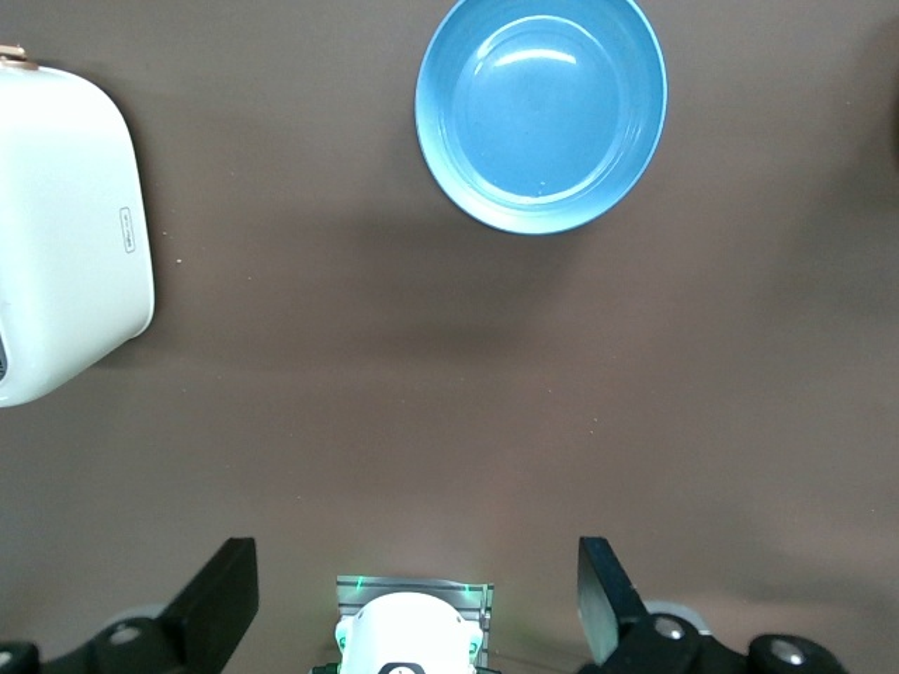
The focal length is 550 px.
Which side edge, right or left, would the white toaster leave the frame through if it took the longest horizontal path out? Answer: right
If the image were mirrored left to right before planning, on which side, right or left, would the white toaster appear? Answer: right
